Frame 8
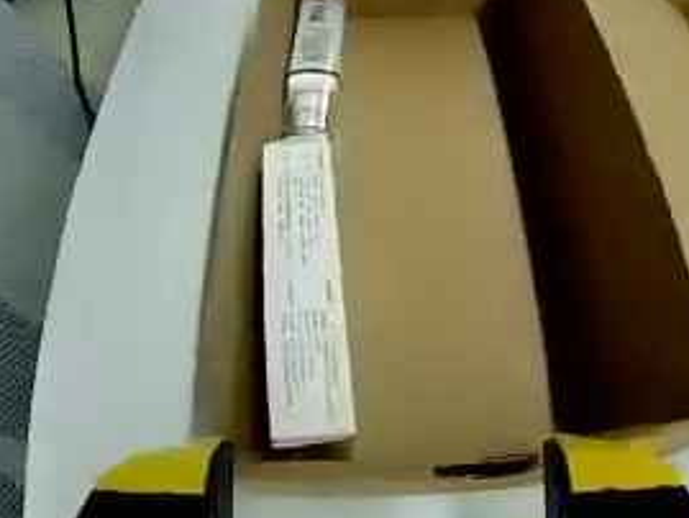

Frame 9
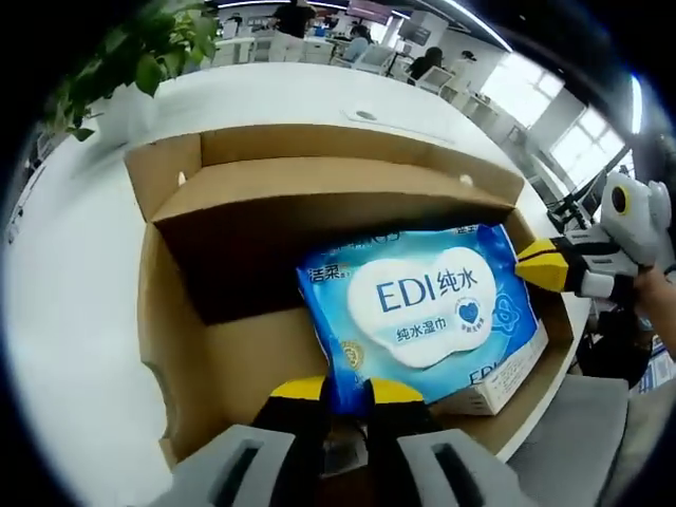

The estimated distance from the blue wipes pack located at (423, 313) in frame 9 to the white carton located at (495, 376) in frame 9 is 7.0 cm.
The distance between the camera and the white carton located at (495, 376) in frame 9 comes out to 11.1 cm.
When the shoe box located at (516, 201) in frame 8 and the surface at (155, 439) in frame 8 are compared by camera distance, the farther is the shoe box located at (516, 201) in frame 8.
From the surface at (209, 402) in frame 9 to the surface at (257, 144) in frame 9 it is 22.8 cm.
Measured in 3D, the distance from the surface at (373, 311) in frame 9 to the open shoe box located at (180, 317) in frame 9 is 10.6 cm.
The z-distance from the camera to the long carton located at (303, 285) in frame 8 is 18.6 cm.
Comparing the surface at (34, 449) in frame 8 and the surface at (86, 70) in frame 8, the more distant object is the surface at (86, 70) in frame 8.
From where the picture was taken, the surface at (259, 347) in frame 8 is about 19.8 cm away.
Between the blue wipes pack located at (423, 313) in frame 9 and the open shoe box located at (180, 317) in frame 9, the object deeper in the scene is the blue wipes pack.
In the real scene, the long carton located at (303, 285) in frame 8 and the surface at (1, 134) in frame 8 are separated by 21.9 cm, point to point.
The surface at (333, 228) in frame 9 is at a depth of 12.5 cm.
